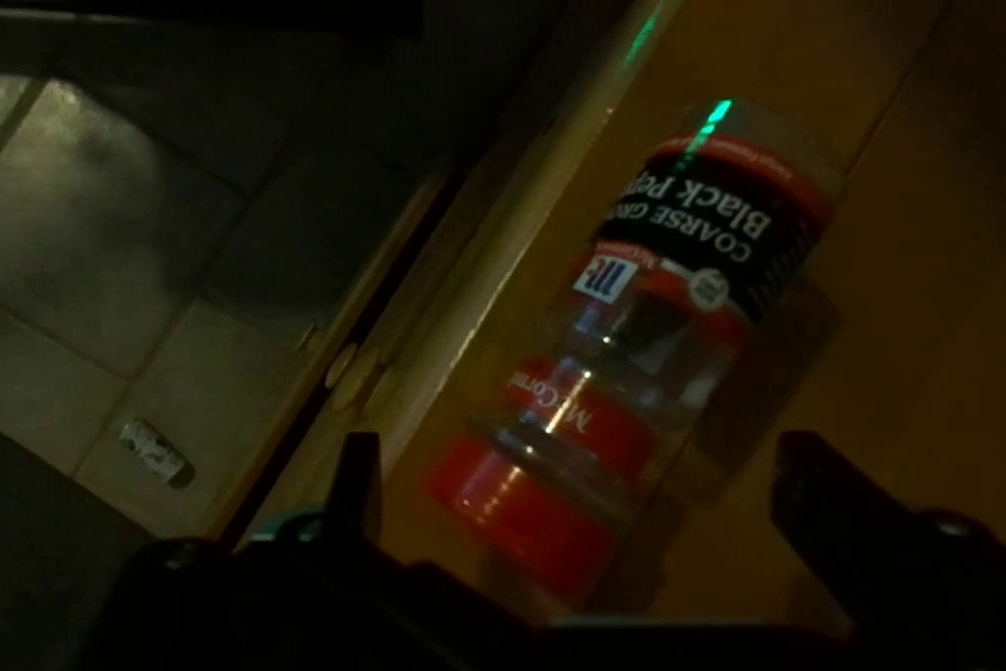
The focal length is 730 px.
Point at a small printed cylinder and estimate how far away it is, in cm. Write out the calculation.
Pixel: (152, 452)
Edge pixels: (125, 425), (189, 483)
Apparent size = √((189 - 125)² + (483 - 425)²) = 86 px
Physical size ≈ 11.8 cm
Depth = focal length × physical size / apparent size = 730 × 11.8 / 86 = 100.2 cm
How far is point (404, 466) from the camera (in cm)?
22.3
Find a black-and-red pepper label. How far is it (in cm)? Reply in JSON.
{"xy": [701, 226], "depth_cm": 18.1}
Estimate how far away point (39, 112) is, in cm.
96.2
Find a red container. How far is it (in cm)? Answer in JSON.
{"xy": [646, 343], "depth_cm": 18.2}
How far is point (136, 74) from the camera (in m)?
0.980
